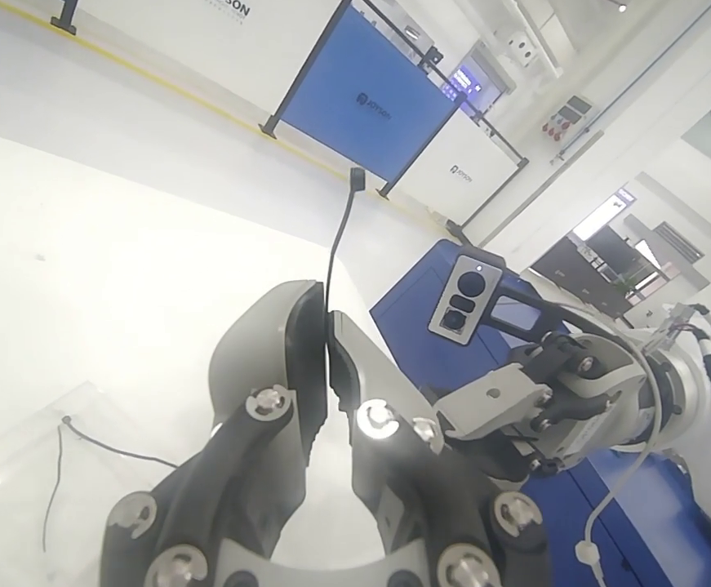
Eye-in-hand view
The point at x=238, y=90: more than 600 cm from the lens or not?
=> nope
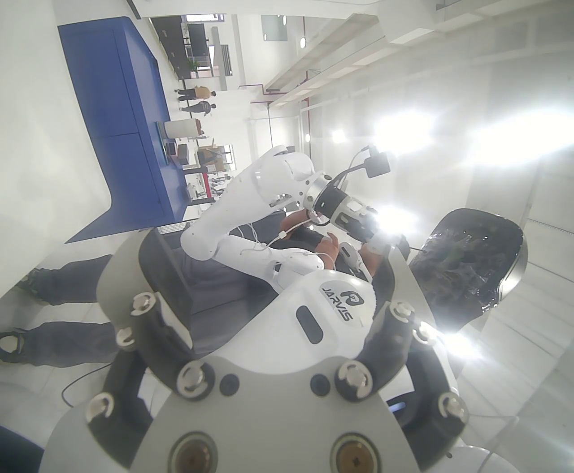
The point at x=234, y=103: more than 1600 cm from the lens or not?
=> nope
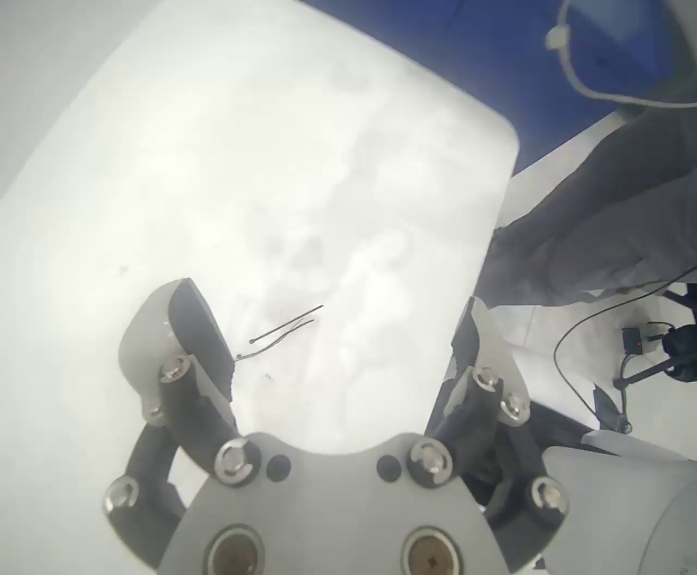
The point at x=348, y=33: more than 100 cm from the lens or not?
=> nope
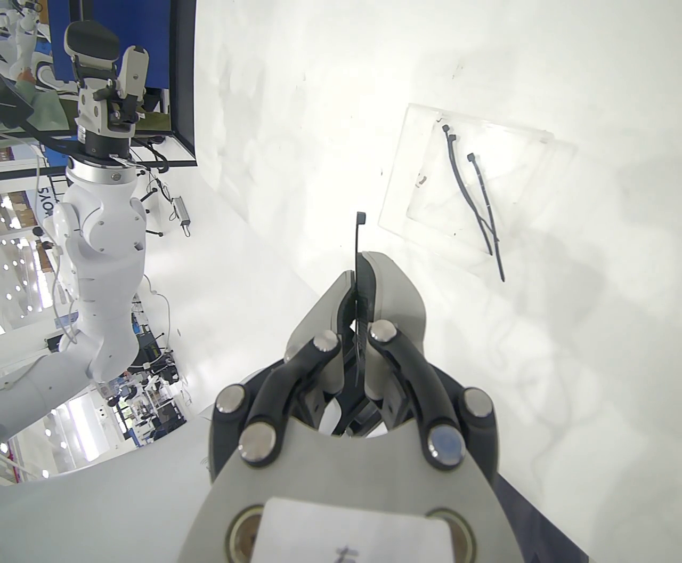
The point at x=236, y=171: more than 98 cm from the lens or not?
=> nope
